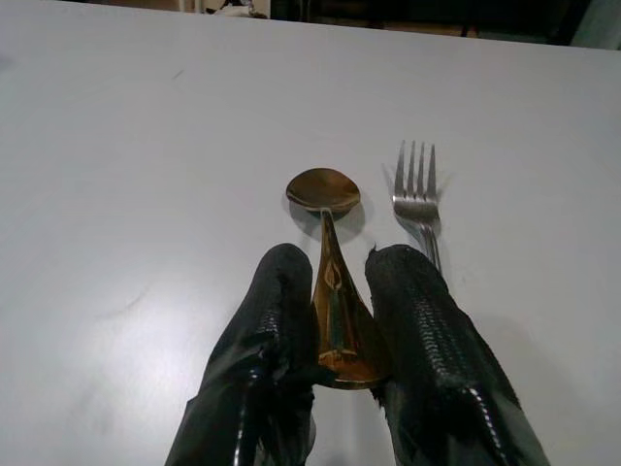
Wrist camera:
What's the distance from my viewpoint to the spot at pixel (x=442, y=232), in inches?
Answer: It's 8.2 inches away.
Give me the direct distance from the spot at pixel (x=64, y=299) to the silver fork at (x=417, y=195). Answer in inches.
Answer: Somewhere around 7.2 inches.
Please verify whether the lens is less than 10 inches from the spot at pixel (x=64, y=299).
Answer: yes
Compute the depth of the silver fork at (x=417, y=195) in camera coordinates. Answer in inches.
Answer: Depth: 9.0 inches.
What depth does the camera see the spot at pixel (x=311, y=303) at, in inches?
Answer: 3.6 inches.
